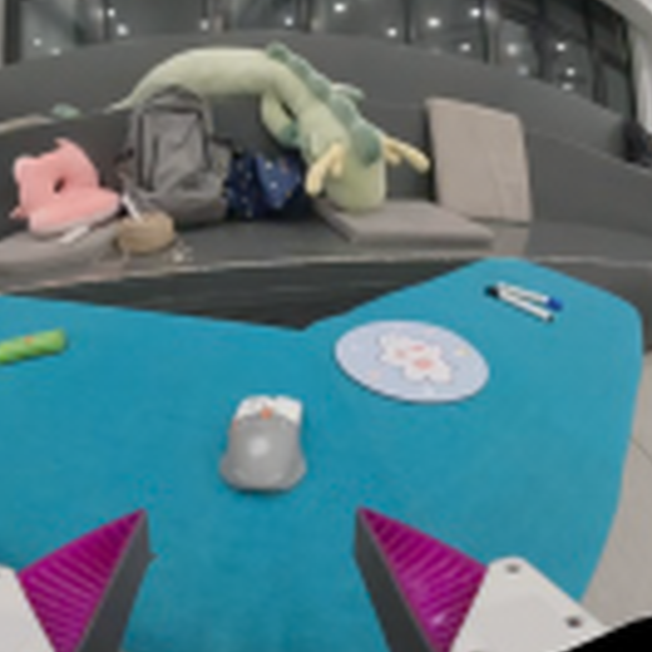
Query: Answer this for the image: the spot at <224, 392> closer to the camera than the white round disc at <417, 358>?
Result: Yes
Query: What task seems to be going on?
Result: Possibly moving the mouse onto the round pad
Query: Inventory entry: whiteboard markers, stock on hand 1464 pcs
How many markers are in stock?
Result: 1464 pcs
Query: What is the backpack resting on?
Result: The backpack is resting on the grey sofa behind the table.
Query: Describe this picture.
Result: A gripper with magenta-lined jaws faces a blue table holding a grey and white mouse, a round light blue pad, two pens and a green object, with a sofa behind it carrying a backpack, a pink cushion-like plush and a long green dragon plush.
